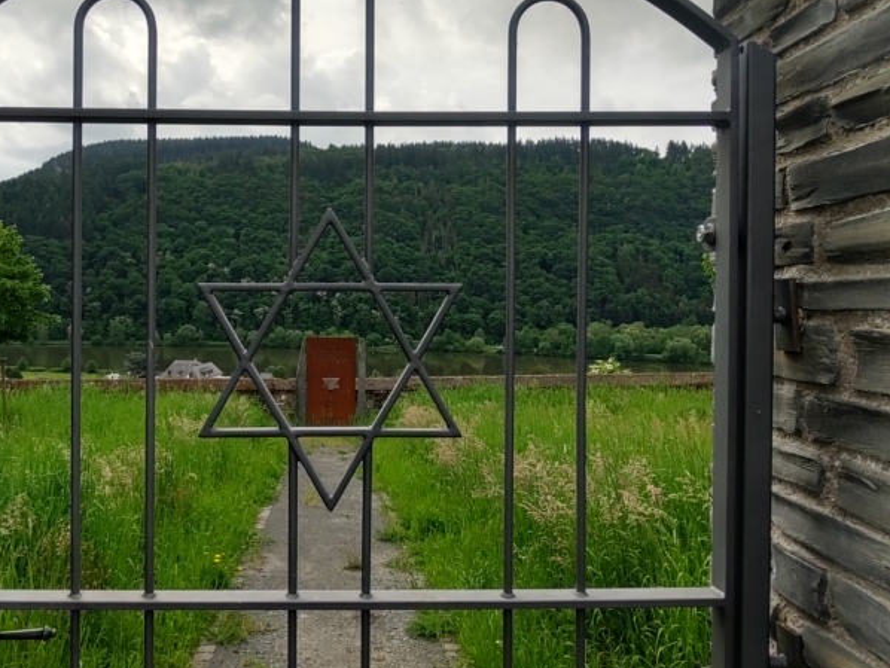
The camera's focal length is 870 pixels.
estimated depth of the vertical metal bar at (365,244) (centimeters): 107.9
the star of david real width (centimeters): 35.8
the star of david depth from viewpoint (centimeters): 105.6
est. distance the vertical metal bar at (365,244) to the metal gate at (741,345) (centimeters): 47.5
the metal gate depth value (centimeters): 106.2
